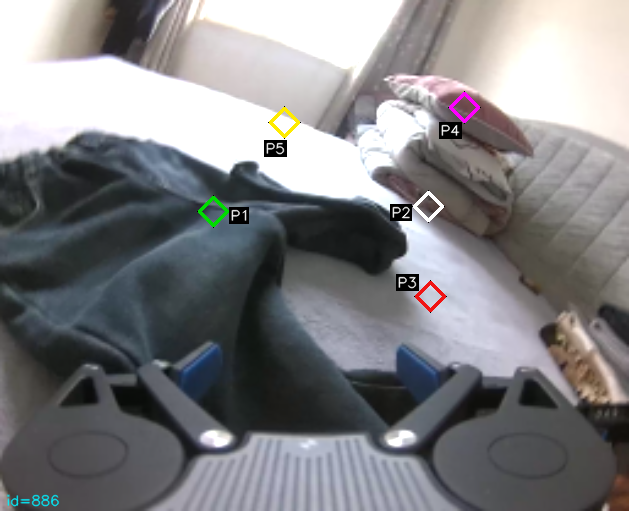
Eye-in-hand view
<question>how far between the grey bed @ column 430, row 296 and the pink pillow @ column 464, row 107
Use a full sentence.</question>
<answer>Between the grey bed @ column 430, row 296 and the pink pillow @ column 464, row 107, the distance is 65.5 centimeters.</answer>
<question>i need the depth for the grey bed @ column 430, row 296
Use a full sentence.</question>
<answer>From where the picture was taken, the grey bed @ column 430, row 296 is about 42.1 centimeters away.</answer>
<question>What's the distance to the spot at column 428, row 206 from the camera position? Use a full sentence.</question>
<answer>The spot at column 428, row 206 has a depth from the camera of 94.6 centimeters.</answer>
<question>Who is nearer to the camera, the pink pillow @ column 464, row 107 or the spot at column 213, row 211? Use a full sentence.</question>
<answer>Checking the pink pillow @ column 464, row 107 against the spot at column 213, row 211, the one with less depth is the spot at column 213, row 211.</answer>
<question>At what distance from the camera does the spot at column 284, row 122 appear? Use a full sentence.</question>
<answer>The range from the camera to the spot at column 284, row 122 is 124.9 centimeters.</answer>
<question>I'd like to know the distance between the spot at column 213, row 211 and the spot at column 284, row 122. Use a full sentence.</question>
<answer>The real-world distance between the spot at column 213, row 211 and the spot at column 284, row 122 is approximately 111.8 centimeters.</answer>
